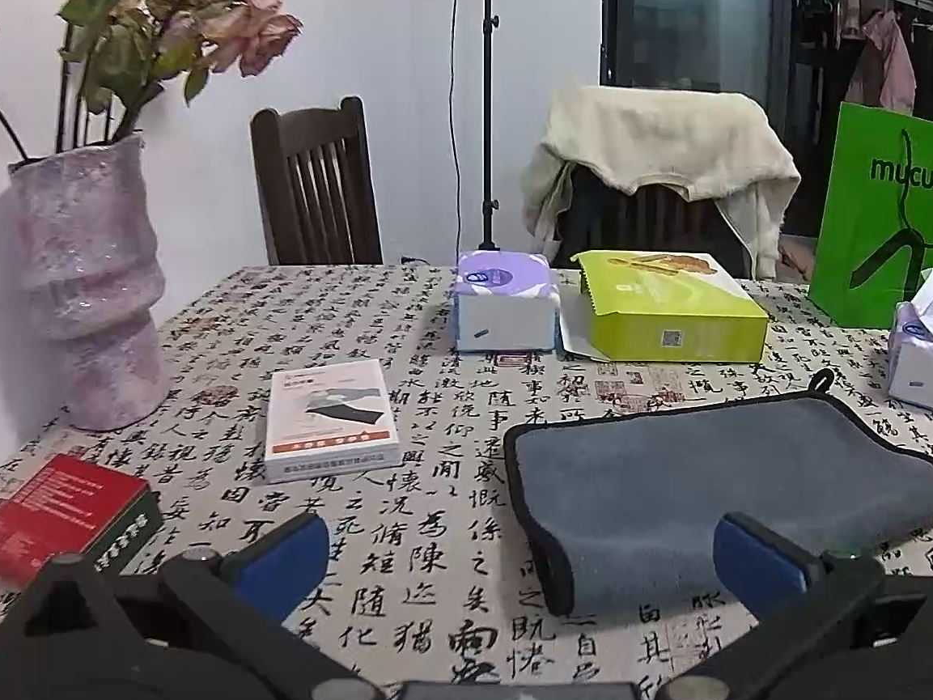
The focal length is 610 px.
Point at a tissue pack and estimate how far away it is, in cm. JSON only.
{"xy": [506, 295], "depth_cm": 55.6}
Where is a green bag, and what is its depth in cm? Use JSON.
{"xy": [901, 171], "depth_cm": 58.4}
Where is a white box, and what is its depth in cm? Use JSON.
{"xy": [330, 419], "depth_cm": 43.3}
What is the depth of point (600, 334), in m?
0.574
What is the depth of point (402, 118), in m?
1.562
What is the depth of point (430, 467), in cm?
42.2
